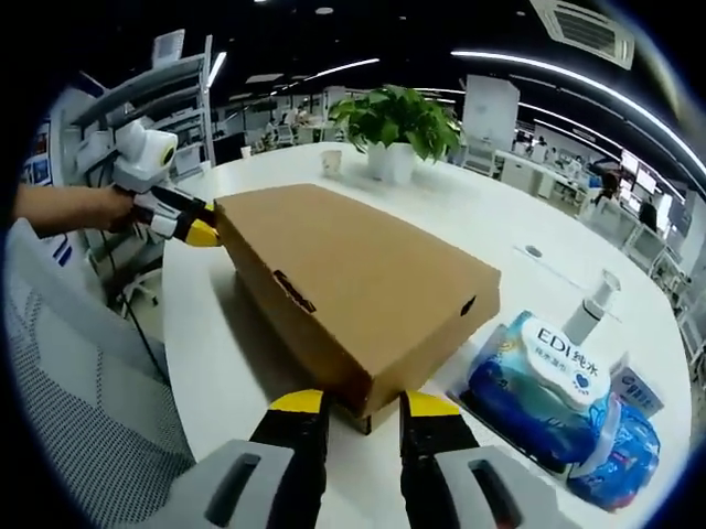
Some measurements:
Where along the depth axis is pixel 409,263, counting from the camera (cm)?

Its depth is about 14.5 centimeters.

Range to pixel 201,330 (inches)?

Its depth is about 8.9 inches.

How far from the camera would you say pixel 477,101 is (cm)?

It's roughly 353.2 centimeters from the lens.

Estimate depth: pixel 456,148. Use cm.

Depth: 53.2 centimeters.

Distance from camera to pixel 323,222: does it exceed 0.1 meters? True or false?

True

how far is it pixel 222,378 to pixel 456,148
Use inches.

Looks like 27.6 inches.

